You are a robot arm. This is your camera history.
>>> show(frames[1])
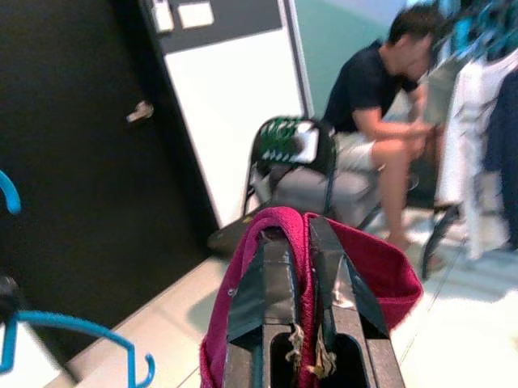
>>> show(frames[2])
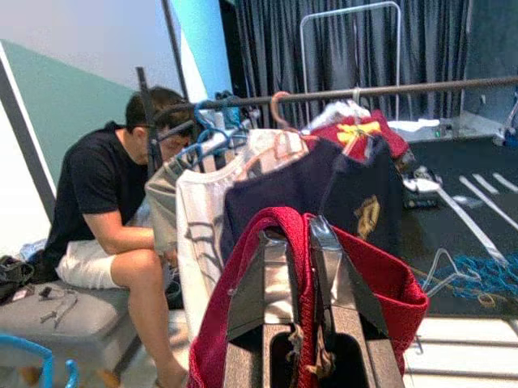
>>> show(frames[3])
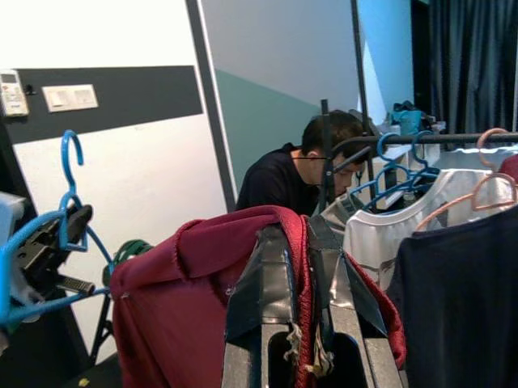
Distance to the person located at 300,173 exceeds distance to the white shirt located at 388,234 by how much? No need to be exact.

~45cm

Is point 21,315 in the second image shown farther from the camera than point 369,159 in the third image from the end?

no

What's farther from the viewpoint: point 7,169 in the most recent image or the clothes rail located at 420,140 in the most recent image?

point 7,169 in the most recent image

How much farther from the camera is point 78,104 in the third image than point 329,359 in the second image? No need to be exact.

113cm

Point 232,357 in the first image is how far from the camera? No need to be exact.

~6cm

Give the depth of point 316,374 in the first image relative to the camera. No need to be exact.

~6cm

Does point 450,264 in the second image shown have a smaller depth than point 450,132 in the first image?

no

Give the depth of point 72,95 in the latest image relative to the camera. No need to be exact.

~118cm

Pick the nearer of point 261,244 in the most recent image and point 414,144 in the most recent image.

point 261,244 in the most recent image

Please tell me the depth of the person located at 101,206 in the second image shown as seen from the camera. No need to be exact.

~92cm

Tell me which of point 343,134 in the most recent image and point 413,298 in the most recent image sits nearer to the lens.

point 413,298 in the most recent image

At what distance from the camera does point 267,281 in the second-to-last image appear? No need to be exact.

~7cm

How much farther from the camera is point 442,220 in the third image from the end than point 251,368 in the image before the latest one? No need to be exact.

99cm

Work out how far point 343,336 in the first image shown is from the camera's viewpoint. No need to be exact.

~6cm

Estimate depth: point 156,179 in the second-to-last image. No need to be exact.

~65cm

